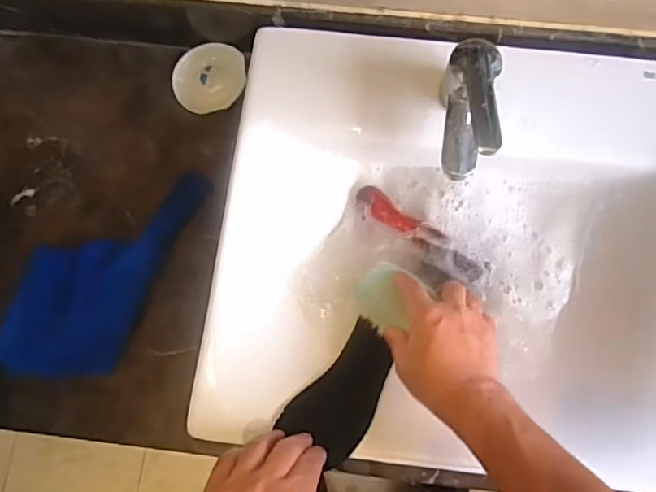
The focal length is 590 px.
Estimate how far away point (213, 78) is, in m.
0.749
